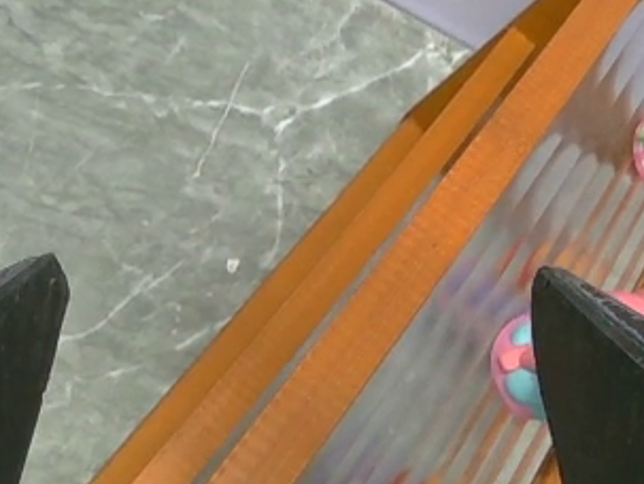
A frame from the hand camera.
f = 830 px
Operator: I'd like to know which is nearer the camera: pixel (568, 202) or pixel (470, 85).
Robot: pixel (568, 202)
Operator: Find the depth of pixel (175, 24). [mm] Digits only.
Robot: 604
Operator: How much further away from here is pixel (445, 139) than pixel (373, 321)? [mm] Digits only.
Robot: 202
